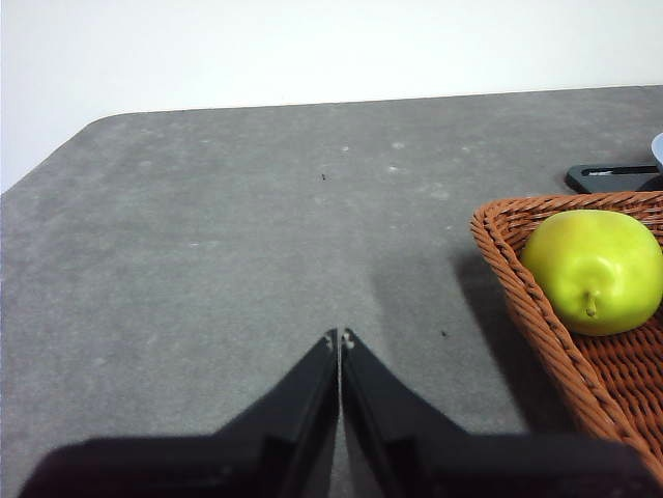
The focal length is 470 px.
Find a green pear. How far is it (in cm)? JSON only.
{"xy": [593, 270], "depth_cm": 23.4}
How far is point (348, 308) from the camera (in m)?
0.326
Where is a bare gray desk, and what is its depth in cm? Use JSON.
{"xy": [229, 229], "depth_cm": 42.1}
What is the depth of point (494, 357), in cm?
28.3
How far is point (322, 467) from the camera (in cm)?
10.5
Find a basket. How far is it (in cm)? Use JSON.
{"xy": [539, 332], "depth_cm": 21.5}
